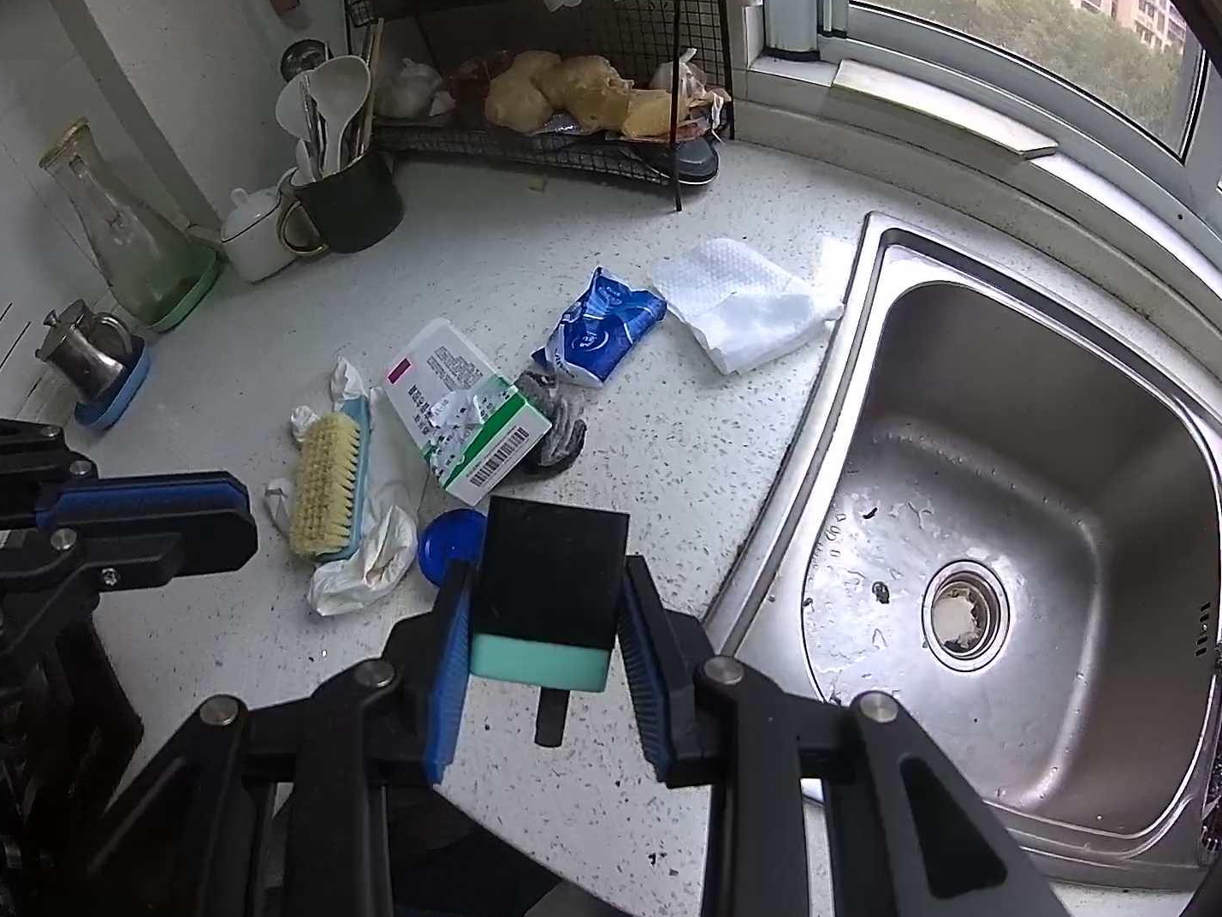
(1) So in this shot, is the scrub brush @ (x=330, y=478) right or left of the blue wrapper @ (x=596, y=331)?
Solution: Left.
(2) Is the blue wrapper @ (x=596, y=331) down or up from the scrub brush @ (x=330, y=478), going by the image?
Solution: Up.
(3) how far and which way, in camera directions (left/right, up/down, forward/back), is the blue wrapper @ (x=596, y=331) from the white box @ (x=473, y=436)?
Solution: Right by 66 millimeters, up by 63 millimeters and forward by 61 millimeters.
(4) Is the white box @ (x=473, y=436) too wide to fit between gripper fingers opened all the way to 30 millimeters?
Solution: Yes.
